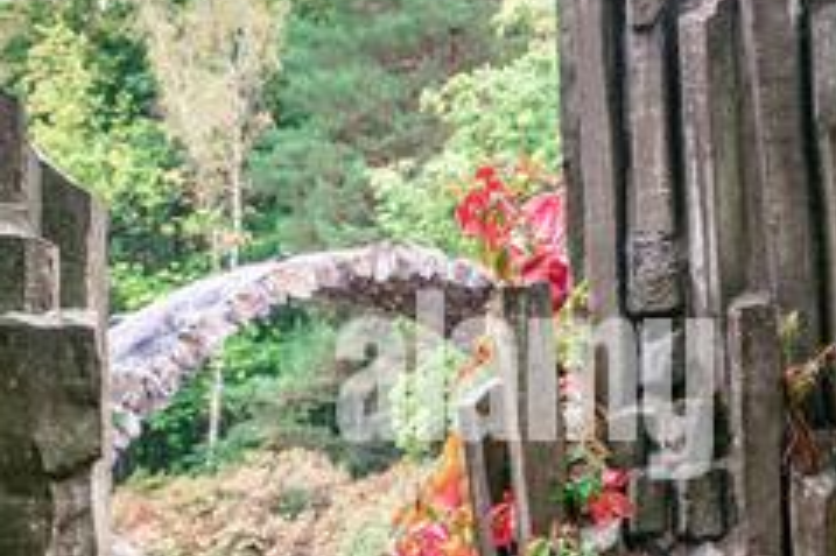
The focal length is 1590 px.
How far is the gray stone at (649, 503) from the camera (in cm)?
500.0
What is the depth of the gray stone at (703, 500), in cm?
492.6
